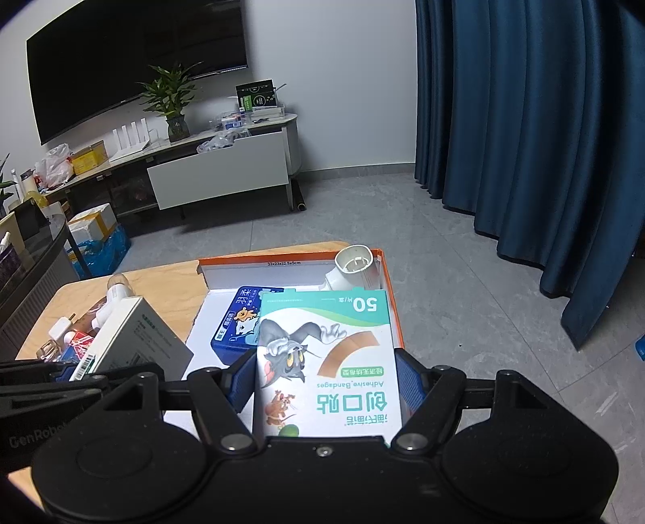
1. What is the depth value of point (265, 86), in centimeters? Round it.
approx. 124cm
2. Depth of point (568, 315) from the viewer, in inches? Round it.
approx. 27in
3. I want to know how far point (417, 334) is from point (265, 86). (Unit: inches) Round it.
approx. 52in
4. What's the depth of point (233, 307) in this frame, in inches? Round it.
approx. 12in
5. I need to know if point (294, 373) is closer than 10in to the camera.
yes
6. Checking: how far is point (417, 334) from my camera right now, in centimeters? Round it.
approx. 79cm
